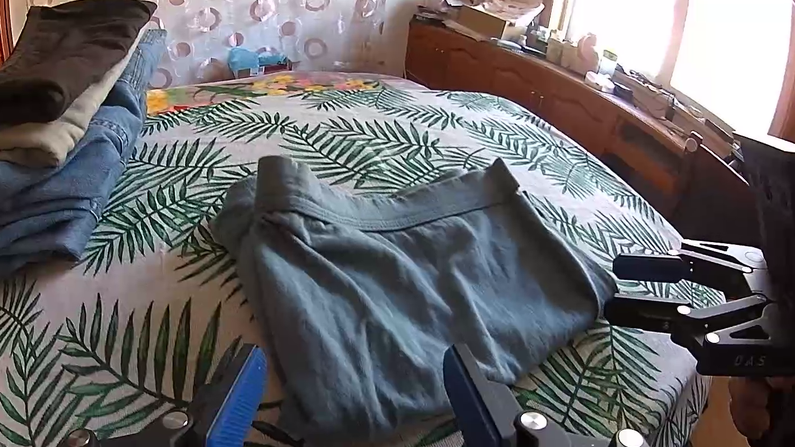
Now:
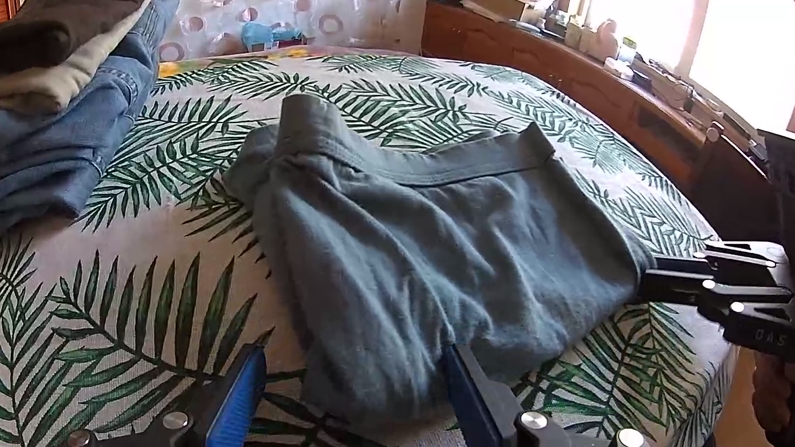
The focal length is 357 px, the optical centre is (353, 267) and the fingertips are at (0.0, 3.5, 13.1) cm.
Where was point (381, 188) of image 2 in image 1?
[348, 239]
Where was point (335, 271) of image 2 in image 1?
[301, 322]
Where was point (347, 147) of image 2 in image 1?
[317, 202]
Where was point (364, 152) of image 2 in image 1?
[334, 203]
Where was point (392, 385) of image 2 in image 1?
[349, 415]
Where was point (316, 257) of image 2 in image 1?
[286, 310]
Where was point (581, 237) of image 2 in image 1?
[542, 271]
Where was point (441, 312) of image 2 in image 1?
[403, 347]
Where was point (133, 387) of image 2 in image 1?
[138, 417]
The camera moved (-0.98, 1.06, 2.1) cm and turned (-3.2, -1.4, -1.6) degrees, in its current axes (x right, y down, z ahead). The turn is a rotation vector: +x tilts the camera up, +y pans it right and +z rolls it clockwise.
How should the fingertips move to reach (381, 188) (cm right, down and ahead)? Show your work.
Match in image 1: (348, 239)
Lens distortion: small
Corrected for the turn = (348, 239) rotated by (3.2, 1.4, 1.6) degrees = (358, 219)
Parallax in y = 219 - 188 = 31 px
Pixels from centre = 219 - 267 = -48 px
Depth = (focal length × move down - pixels from centre × move ahead) / parallax = (357 × 1.06 - (-48) × 2.1) / 31 = (378.42 - (-100.8)) / 31 = 479.22 / 31 = 15.5 cm
Right of the camera = (x - centre x) × depth / focal length = (381 - 353) × 15.5 / 357 = 1.2 cm
Down from the camera = (y - centre y) × depth / focal length = (188 - 267) × 15.5 / 357 = -3.4 cm
Offset = (right, down, depth) - fingertips = (1.2, -3.4, 15.5) - (0.0, 3.5, 13.1) = (1.2, -6.9, 2.4) cm
Between the fingers? no
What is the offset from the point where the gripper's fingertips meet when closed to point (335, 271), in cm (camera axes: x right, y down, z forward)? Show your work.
Match in image 1: (301, 322)
Lens distortion: small
Corrected for the turn = (301, 322) rotated by (3.2, 1.4, 1.6) degrees = (309, 300)
Parallax in y = 300 - 271 = 29 px
Pixels from centre = 300 - 267 = 33 px
Depth = (focal length × move down - pixels from centre × move ahead) / parallax = (357 × 1.06 - 33 × 2.1) / 29 = (378.42 - 69.3) / 29 = 309.12 / 29 = 10.7 cm
Right of the camera = (x - centre x) × depth / focal length = (335 - 353) × 10.7 / 357 = -0.5 cm
Down from the camera = (y - centre y) × depth / focal length = (271 - 267) × 10.7 / 357 = 0.1 cm
Offset = (right, down, depth) - fingertips = (-0.5, 0.1, 10.7) - (0.0, 3.5, 13.1) = (-0.5, -3.4, -2.4) cm
Between the fingers? no
